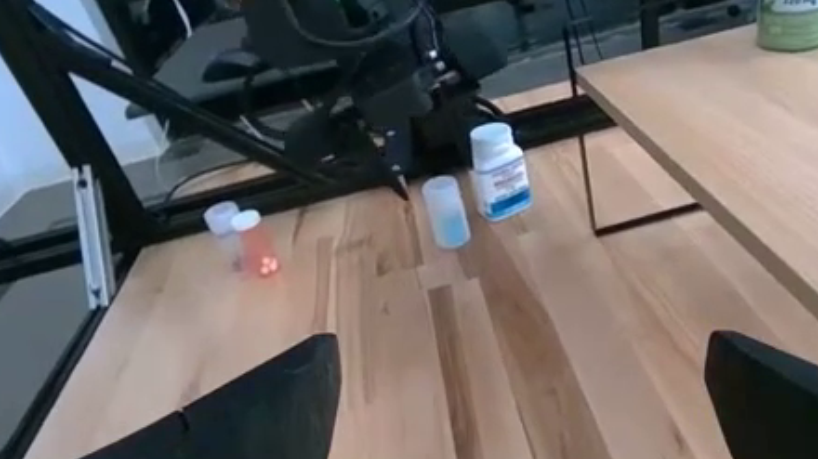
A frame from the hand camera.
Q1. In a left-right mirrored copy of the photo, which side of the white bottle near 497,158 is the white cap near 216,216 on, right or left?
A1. Right.

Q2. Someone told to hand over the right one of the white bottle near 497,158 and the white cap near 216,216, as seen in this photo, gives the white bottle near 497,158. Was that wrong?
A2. No.

